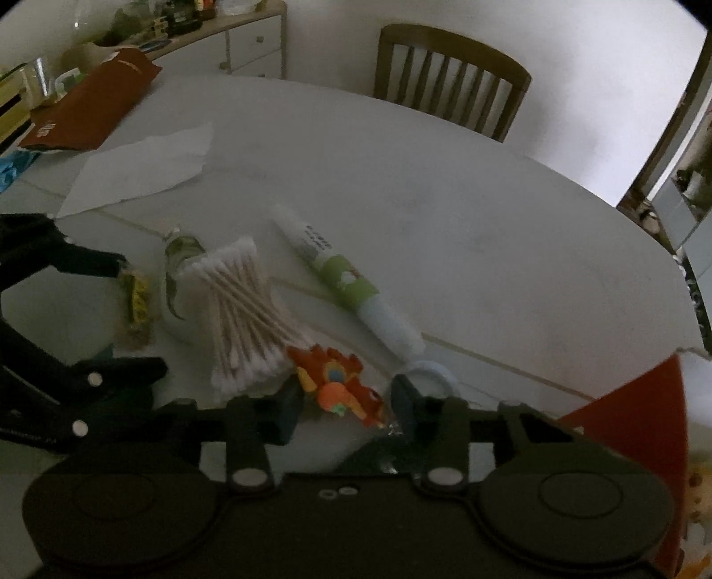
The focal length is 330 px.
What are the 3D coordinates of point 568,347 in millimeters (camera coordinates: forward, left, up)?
(202, -160, -30)

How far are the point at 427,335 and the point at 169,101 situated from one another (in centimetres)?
45.0

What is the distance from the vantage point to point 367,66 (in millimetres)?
869

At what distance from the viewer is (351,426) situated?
0.164m

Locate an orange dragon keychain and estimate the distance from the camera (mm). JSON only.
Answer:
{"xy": [340, 384], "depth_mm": 152}

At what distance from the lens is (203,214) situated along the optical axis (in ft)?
0.764

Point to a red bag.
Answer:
[93,106]

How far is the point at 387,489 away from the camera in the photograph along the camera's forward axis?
0.176 feet

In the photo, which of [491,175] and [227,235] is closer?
[227,235]

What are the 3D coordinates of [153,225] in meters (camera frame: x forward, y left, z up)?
(0.224, 0.155, 0.063)

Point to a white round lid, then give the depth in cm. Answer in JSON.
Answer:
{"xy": [429, 374], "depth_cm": 18.4}

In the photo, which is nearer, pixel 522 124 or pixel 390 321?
pixel 390 321

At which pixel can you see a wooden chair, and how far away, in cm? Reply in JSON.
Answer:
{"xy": [450, 80], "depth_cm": 80.9}

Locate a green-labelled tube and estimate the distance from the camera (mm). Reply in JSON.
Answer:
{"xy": [345, 280], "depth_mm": 192}

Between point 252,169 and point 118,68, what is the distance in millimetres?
368

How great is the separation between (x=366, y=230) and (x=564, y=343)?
16.9 cm

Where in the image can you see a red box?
[641,401]

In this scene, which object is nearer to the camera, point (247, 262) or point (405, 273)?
point (247, 262)

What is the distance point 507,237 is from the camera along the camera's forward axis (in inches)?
9.94

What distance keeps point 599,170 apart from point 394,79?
2.457 ft

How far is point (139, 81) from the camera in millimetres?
344

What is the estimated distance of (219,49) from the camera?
2.005ft

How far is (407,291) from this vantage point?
21.2 centimetres
